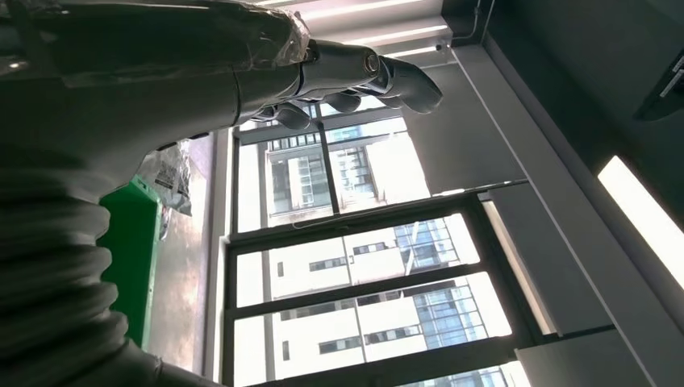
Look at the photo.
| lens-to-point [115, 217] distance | 46 cm |
